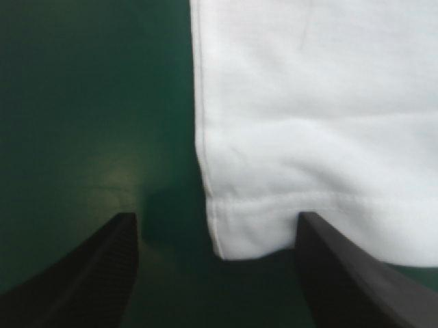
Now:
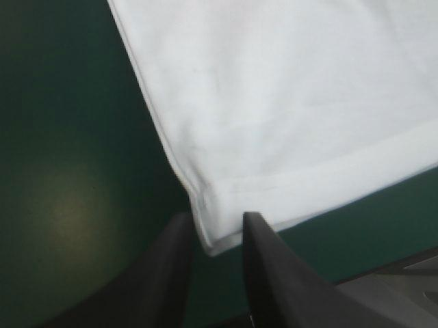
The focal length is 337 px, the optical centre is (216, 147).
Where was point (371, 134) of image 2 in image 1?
out of view
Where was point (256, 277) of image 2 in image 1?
on the gripper
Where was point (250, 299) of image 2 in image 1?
on the gripper
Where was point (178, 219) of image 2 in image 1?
on the gripper
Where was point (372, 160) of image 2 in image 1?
out of view
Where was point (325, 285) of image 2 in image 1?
on the gripper
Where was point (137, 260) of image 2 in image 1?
on the gripper
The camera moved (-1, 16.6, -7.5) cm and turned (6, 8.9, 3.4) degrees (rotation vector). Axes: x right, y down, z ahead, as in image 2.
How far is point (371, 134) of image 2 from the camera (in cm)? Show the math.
In image 1: out of view, so can't triangulate
Estimated depth ≈ 18.4 cm
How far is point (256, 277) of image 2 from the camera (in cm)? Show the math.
In image 1: it moves with the camera, so can't triangulate
Estimated depth ≈ 9.2 cm
